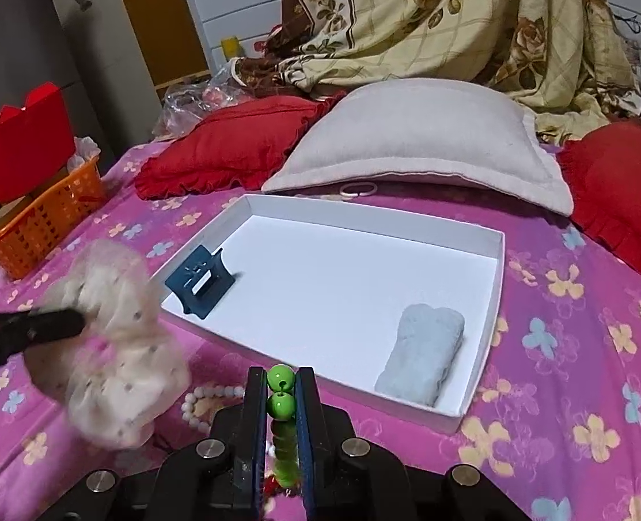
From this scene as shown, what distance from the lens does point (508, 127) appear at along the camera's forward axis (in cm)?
41.1

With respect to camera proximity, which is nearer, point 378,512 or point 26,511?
point 378,512

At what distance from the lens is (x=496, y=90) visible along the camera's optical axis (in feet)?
2.579

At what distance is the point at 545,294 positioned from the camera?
299 mm

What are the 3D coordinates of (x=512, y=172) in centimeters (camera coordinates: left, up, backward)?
(-23.7, 11.0, -38.0)

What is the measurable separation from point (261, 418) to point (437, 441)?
7.27 inches

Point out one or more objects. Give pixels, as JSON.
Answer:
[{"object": "blue hair clip", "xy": [200, 283]}, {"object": "green bead bracelet", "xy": [281, 399]}, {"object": "white box", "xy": [471, 381]}]

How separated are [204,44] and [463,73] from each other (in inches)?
38.60

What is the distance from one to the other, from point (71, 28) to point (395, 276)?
2.052 metres

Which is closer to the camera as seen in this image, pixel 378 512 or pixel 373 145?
pixel 378 512

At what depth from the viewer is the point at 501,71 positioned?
74.1cm

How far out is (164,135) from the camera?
0.985 m

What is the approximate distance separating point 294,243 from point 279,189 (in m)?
0.121

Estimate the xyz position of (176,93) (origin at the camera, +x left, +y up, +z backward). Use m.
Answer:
(0.399, 0.495, -0.891)

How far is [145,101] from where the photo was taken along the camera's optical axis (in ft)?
4.722

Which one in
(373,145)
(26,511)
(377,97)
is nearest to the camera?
(26,511)

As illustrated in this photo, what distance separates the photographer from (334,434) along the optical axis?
3.33 inches

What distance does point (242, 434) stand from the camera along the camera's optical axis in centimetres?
7.9
